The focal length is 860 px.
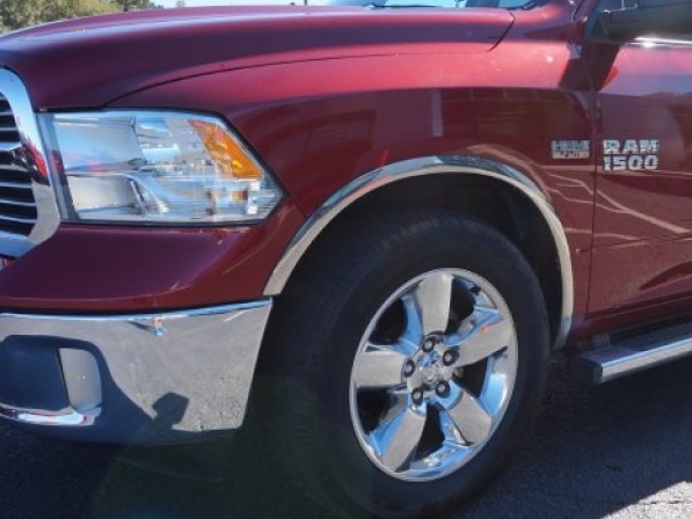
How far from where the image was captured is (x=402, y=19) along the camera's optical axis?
2353 mm

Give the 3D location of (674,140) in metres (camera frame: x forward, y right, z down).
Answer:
(2.74, 1.08, -0.39)

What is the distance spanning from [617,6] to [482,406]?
139 cm

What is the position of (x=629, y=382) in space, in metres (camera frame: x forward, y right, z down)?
(3.71, 1.25, 0.55)

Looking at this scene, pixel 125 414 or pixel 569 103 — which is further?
pixel 569 103

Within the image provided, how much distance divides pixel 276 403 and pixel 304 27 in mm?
955

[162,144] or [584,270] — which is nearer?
[162,144]

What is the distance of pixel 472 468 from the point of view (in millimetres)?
2463

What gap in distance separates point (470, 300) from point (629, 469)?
920 mm

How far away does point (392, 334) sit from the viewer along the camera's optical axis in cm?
236

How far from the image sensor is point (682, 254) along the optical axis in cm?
289

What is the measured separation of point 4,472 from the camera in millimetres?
2887

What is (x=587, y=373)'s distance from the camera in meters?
2.62

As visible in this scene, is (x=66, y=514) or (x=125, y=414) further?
(x=66, y=514)

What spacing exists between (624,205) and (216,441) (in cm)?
143

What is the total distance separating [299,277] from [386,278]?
0.22m

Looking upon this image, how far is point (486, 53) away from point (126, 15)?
1.07m

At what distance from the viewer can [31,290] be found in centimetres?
202

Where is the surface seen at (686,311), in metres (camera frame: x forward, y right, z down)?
(3.08, 1.26, 0.19)

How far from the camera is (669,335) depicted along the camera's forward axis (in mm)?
2949

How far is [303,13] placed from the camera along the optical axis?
2384mm
